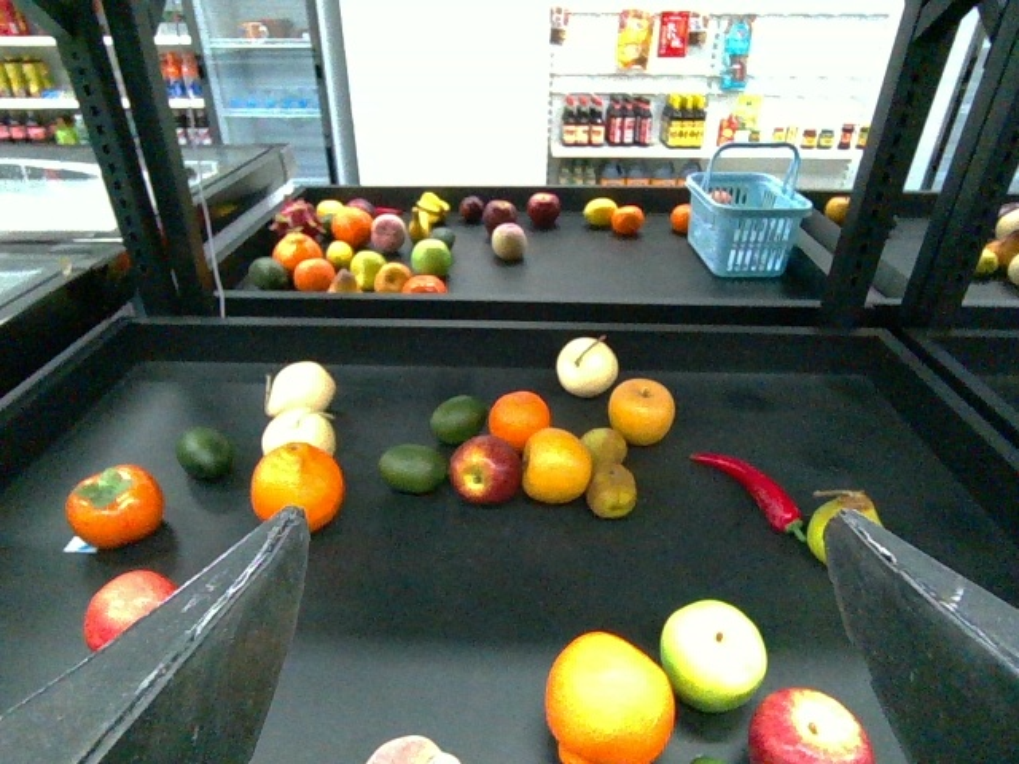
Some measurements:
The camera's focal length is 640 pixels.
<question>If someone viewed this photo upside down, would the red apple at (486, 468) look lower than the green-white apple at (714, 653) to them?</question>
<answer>yes</answer>
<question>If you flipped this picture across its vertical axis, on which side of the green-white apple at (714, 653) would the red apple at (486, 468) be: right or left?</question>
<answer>right</answer>
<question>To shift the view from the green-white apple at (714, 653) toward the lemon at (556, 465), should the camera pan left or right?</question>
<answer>left</answer>
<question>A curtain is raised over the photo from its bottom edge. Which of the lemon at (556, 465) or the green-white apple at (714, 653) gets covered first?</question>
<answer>the green-white apple</answer>
